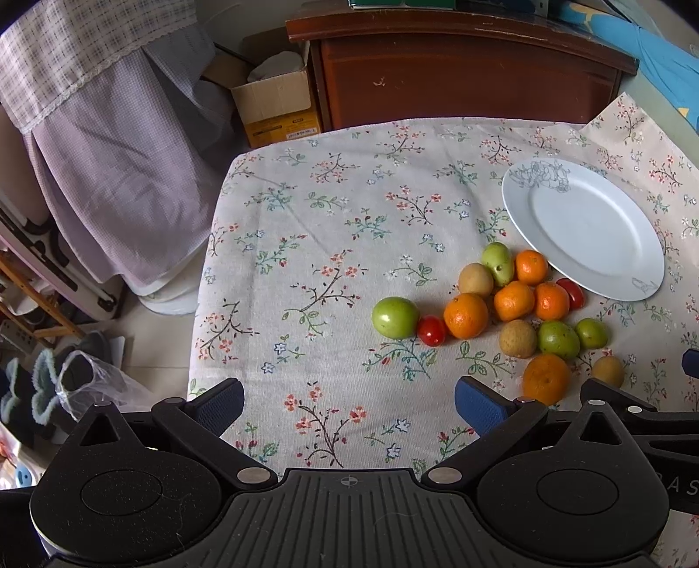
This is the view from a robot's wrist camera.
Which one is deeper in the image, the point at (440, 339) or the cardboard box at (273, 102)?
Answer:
The cardboard box at (273, 102)
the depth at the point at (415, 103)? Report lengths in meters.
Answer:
0.347 meters
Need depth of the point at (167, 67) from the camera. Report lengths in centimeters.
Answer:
31.2 centimeters
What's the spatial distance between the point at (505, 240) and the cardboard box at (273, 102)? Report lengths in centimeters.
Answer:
40.2 centimeters
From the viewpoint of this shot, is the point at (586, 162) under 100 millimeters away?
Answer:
No
